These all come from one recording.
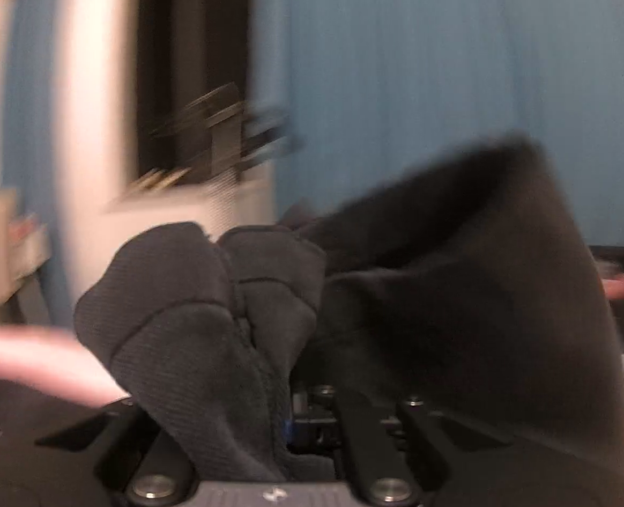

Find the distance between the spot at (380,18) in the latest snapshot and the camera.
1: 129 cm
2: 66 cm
1
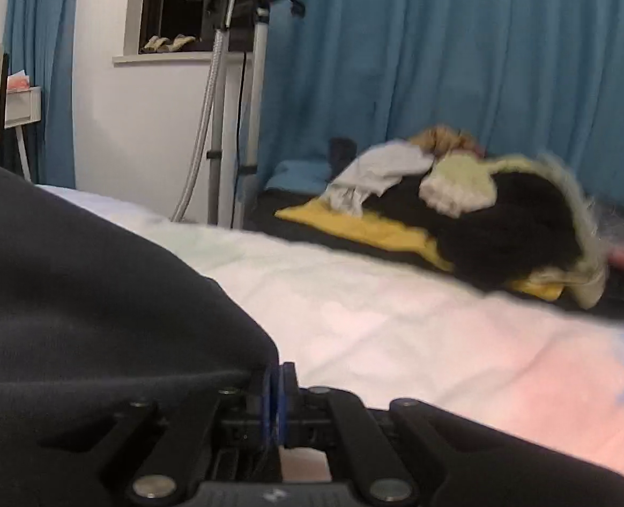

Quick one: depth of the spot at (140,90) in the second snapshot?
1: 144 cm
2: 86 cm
1
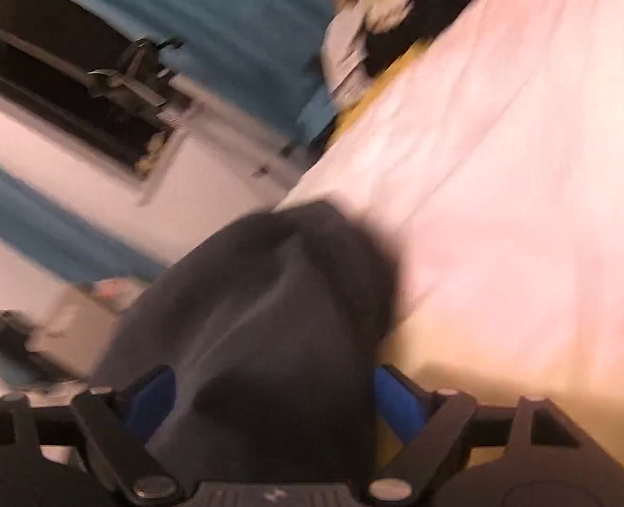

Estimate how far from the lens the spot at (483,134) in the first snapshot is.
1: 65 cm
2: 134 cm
2
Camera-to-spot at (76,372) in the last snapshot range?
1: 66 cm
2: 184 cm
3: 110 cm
3
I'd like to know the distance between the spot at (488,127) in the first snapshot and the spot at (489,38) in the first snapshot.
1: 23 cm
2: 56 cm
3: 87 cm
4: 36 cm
4
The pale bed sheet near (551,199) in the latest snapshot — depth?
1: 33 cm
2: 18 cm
2
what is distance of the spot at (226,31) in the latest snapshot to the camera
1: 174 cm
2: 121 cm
2
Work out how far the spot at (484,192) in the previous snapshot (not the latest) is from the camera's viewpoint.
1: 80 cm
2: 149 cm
1
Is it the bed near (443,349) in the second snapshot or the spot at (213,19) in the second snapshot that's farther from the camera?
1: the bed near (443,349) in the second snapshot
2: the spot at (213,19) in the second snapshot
2
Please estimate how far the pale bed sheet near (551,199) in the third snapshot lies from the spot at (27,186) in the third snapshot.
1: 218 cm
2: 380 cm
1
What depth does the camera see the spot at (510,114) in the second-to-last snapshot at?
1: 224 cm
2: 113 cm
2
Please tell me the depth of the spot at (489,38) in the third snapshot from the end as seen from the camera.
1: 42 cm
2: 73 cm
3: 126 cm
3
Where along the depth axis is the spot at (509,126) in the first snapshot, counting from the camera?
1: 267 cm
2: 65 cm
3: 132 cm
3
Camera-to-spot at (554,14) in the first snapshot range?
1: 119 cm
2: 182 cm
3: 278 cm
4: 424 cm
1
